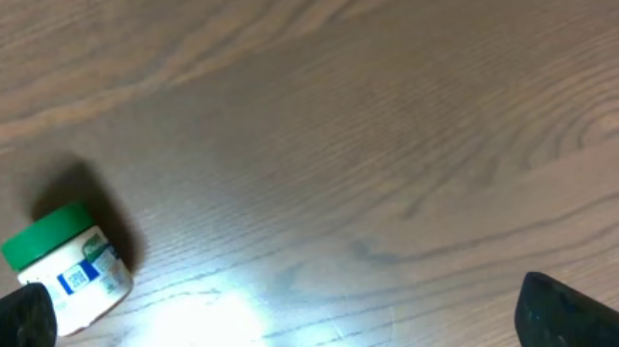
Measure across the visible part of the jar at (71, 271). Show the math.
True span ≈ 8.1 cm
Opposite edges: (37, 223), (101, 314)
Span in the image = √((101 - 37)² + (314 - 223)²) = 111 px
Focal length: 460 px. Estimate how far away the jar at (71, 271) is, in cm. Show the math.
Depth = focal length · true span / span in the image = 460 · 8.1 / 111 = 33.6 cm
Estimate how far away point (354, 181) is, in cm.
39.6
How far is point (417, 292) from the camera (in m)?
0.405
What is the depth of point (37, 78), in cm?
38.1
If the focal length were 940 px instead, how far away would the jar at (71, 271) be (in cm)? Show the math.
Depth = focal length · true span / span in the image = 940 · 8.1 / 111 = 68.6 cm
